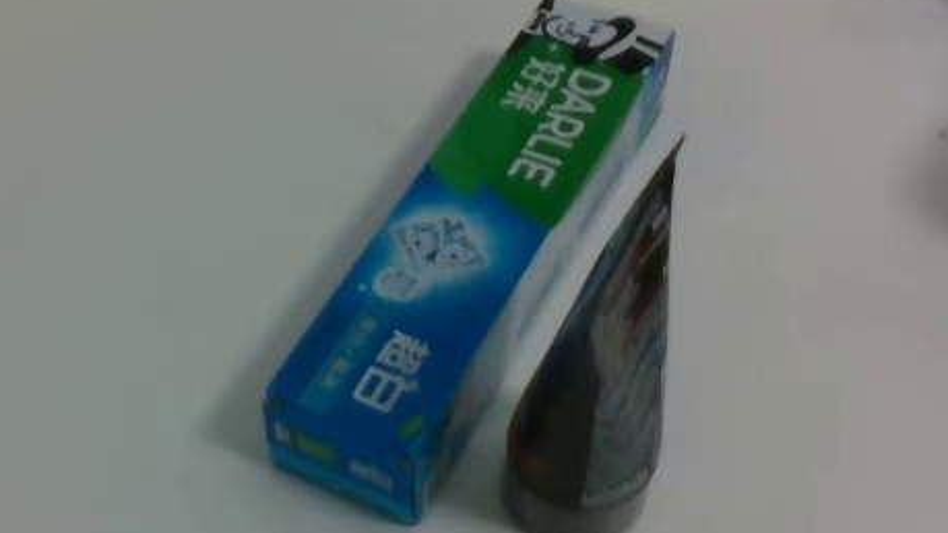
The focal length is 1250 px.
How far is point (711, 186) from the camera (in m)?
0.529
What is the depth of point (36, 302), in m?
0.491
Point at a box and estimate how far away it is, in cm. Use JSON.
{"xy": [387, 381], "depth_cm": 40.8}
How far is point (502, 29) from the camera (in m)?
0.599
